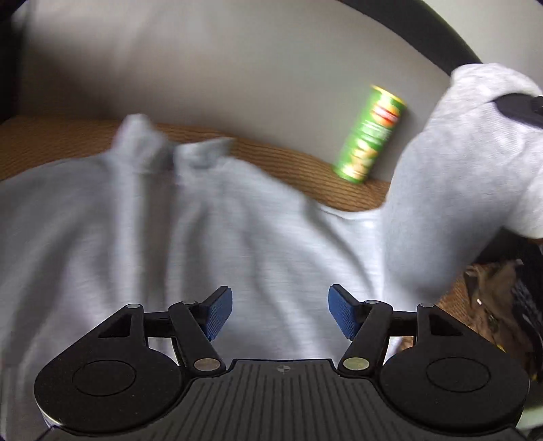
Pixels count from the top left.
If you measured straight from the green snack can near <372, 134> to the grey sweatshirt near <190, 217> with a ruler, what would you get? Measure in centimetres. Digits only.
37.0
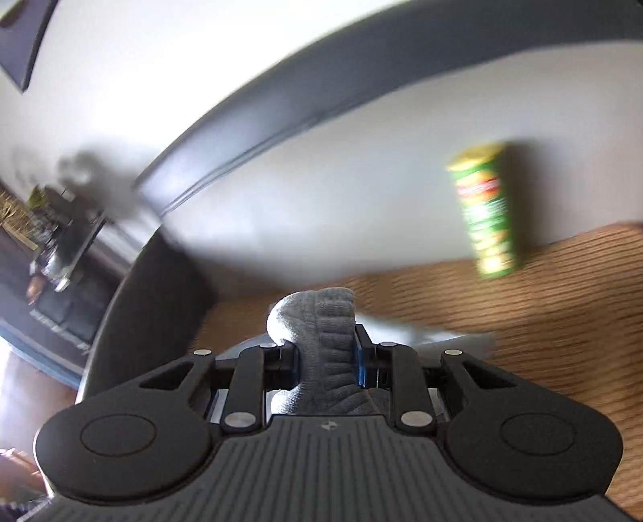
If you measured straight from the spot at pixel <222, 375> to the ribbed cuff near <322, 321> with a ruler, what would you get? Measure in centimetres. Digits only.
5.2
